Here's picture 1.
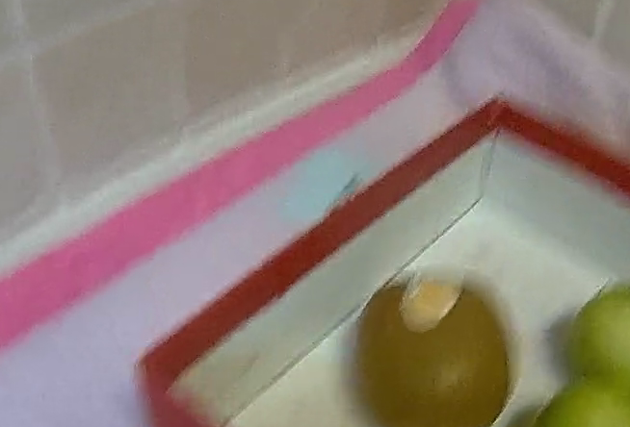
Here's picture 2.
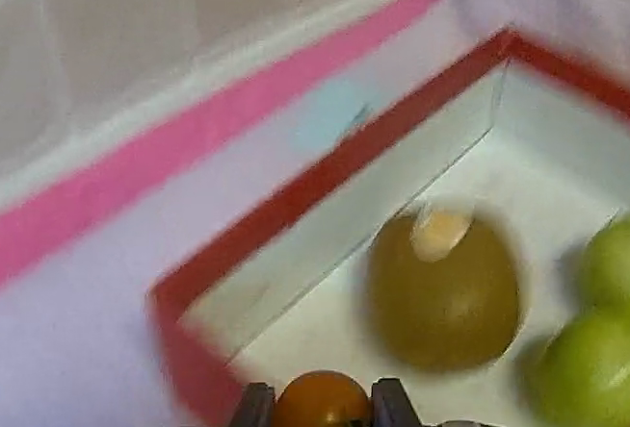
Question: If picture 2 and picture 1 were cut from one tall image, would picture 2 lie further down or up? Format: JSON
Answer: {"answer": "down"}

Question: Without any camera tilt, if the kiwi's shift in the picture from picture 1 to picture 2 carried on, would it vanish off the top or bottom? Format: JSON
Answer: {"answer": "top"}

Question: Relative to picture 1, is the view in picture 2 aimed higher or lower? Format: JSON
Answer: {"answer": "lower"}

